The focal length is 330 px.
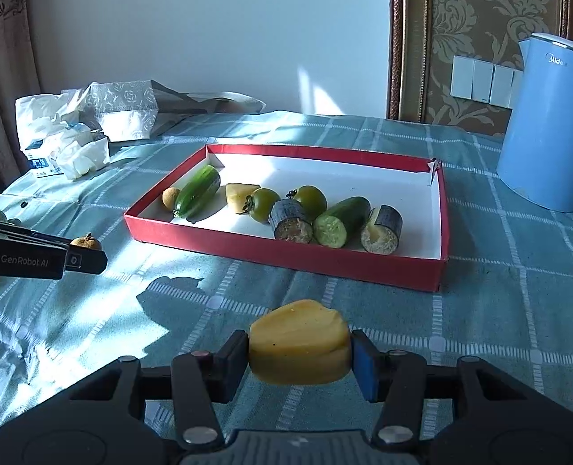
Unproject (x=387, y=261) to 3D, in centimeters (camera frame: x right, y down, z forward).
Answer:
(7.6, 2.2, 24.5)

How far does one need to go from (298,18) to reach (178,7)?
12.91 inches

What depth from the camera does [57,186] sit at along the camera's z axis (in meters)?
0.49

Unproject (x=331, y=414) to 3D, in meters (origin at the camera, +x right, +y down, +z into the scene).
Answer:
(0.027, 0.111, 0.182)

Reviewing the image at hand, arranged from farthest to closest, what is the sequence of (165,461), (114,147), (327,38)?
(327,38), (114,147), (165,461)

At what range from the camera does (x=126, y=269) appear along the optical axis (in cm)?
30.2

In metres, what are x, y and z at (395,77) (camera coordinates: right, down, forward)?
(0.213, -0.313, 0.589)

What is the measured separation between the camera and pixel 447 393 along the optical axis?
7.7 cm

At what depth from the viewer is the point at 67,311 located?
0.846ft

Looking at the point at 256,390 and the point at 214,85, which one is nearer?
the point at 256,390

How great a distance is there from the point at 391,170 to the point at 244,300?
0.799ft

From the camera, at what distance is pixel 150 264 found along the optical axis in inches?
12.06

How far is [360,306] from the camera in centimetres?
24.9

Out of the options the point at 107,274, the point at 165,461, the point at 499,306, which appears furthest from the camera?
the point at 107,274

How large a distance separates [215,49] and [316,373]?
2.771 feet

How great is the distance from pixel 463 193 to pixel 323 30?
0.52 meters

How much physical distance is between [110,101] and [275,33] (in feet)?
1.32

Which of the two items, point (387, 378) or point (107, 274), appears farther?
point (107, 274)

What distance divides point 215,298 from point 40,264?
15.1cm

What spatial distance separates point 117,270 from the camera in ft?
0.99

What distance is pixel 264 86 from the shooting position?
2.585 ft

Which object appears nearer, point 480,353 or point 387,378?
point 387,378

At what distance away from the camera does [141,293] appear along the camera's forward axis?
0.28 m
